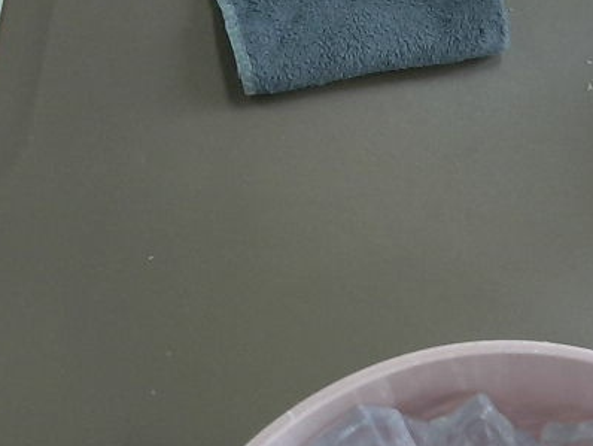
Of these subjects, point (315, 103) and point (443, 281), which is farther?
point (315, 103)

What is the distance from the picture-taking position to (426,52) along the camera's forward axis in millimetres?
304

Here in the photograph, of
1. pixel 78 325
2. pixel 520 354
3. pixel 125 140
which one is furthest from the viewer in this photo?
pixel 125 140

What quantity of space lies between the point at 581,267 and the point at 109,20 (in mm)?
234

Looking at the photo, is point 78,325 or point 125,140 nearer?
point 78,325

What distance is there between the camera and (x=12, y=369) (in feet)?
0.892

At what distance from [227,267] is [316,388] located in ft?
0.200

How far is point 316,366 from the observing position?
10.65 inches

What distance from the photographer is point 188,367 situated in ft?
0.890

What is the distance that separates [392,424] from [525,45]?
205mm

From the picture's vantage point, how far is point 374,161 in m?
0.299

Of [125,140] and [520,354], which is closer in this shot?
[520,354]

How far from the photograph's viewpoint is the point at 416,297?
0.916ft

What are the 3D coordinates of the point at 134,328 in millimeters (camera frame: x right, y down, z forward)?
(-63, 42, 277)

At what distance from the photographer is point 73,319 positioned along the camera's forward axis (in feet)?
0.912

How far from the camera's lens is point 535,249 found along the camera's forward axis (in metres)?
0.285

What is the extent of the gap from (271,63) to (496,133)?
0.103m

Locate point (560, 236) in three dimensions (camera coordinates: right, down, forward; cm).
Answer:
(11.4, 0.5, 28.7)

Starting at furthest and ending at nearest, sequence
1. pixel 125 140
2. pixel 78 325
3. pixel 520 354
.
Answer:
1. pixel 125 140
2. pixel 78 325
3. pixel 520 354

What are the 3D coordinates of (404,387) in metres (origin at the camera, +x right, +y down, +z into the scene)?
(0.029, 0.044, 0.183)

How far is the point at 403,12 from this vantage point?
0.309 metres

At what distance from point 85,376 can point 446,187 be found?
6.49 inches

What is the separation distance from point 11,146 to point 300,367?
15.1 cm
